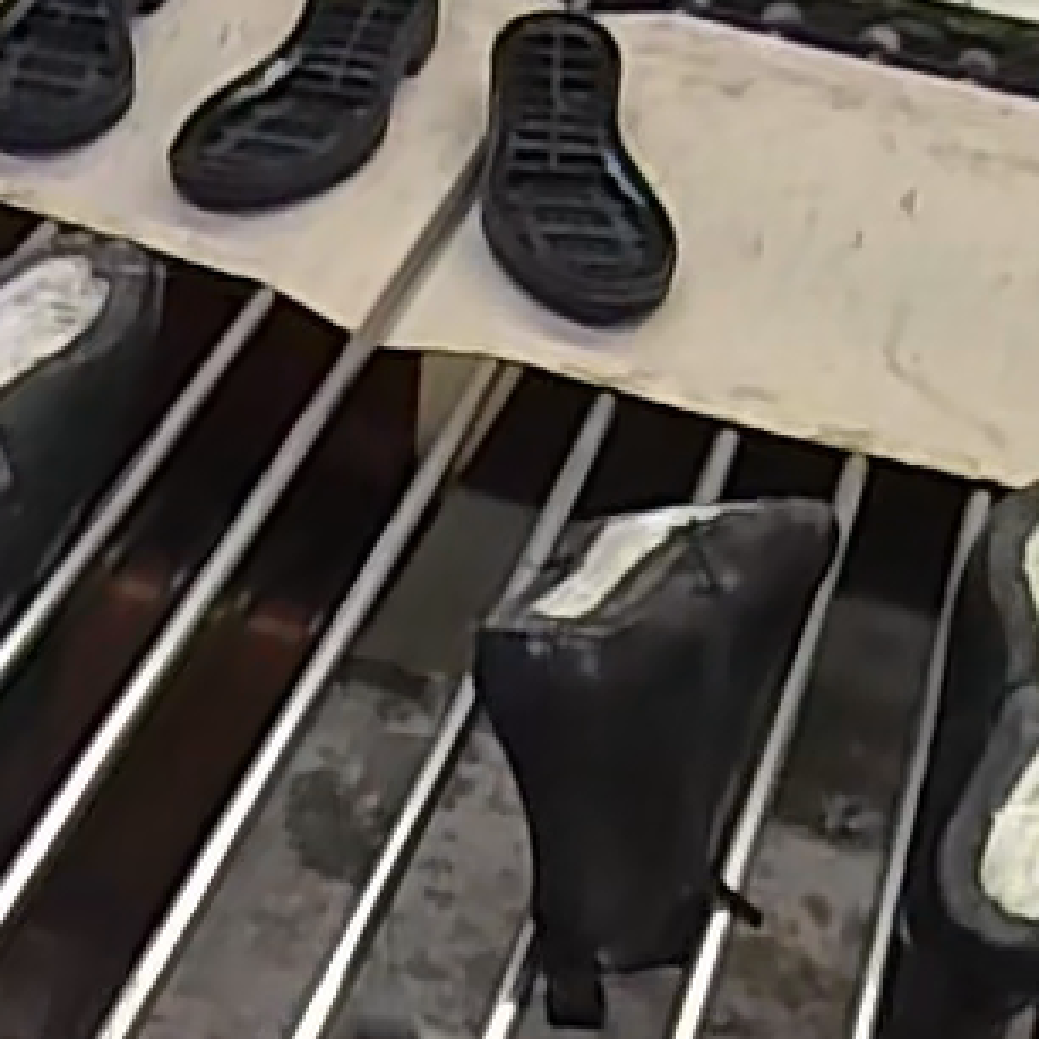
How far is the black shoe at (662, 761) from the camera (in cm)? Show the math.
Edges: (732, 502), (555, 1028)
Physical size across the view ≈ 19.8 cm
Size in pixels = √((732 - 555)² + (1028 - 502)²) = 555 px
Focal length ≈ 1940 px
Depth = focal length × physical size / size in pixels = 1940 × 19.8 / 555 = 69.2 cm
